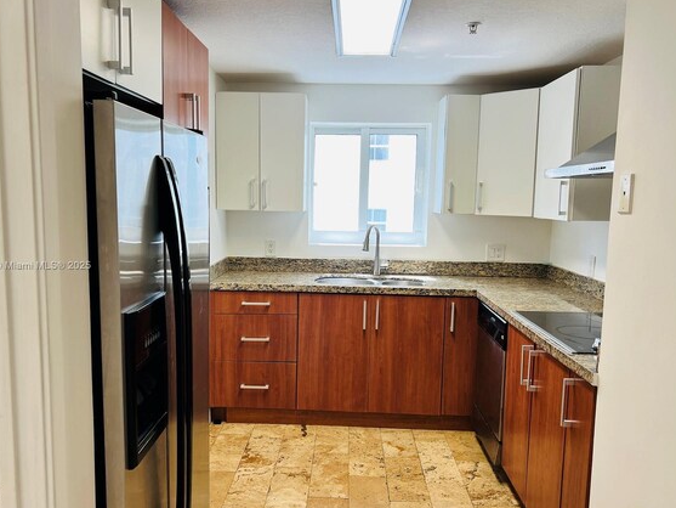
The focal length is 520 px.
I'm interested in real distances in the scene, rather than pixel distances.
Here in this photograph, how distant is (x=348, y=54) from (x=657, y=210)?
5.64 feet

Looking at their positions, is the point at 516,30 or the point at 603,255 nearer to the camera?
the point at 516,30

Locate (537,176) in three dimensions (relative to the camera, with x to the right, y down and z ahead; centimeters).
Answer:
(118, -46, 315)

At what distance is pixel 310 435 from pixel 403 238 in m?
1.54

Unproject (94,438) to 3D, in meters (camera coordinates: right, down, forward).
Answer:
(-0.43, 0.32, 0.90)

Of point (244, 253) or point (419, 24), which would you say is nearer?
point (419, 24)

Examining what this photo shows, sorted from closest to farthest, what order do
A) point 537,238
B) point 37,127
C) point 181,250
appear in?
point 37,127, point 181,250, point 537,238

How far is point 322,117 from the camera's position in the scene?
3.71m

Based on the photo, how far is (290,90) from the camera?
3730 millimetres

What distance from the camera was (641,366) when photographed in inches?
51.3

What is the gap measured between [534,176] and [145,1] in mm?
2347

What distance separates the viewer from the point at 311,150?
3755 mm

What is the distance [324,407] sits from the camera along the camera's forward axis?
317 centimetres

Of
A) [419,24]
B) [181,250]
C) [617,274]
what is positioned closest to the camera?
[181,250]

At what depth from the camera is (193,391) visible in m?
1.35

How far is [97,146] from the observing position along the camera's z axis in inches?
34.3

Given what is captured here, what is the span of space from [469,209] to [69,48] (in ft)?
9.61

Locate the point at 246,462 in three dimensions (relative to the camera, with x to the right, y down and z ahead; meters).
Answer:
(-0.48, 1.10, 2.73)

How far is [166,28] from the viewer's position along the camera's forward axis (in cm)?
197

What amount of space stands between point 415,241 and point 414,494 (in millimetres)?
1841

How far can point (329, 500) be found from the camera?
2.38m

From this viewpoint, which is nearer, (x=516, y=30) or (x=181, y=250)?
(x=181, y=250)

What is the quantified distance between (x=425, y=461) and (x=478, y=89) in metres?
2.44
